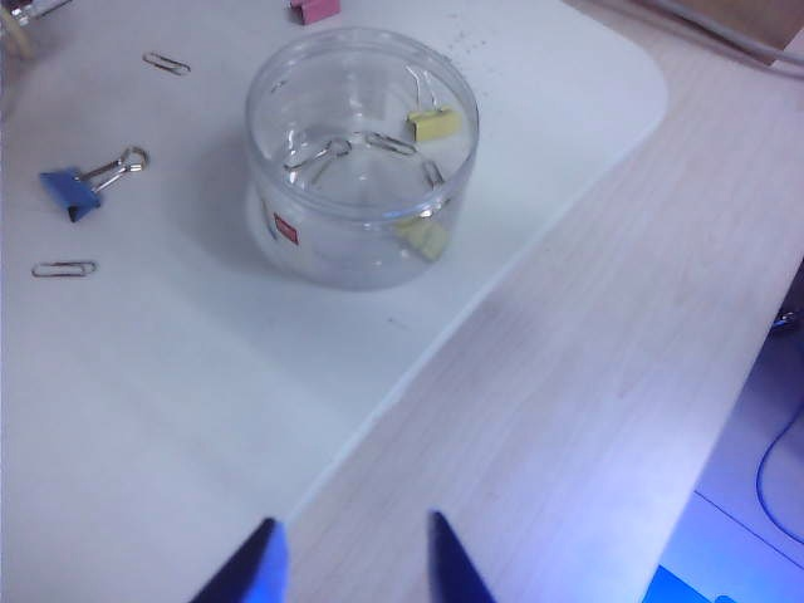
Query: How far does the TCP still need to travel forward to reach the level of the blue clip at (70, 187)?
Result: 20.1 centimetres
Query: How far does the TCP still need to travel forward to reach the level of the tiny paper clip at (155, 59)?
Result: 28.3 centimetres
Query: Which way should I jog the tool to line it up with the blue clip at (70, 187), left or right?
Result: left
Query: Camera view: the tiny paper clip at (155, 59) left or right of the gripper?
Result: left
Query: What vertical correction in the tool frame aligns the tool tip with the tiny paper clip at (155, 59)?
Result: up by 4.3 centimetres
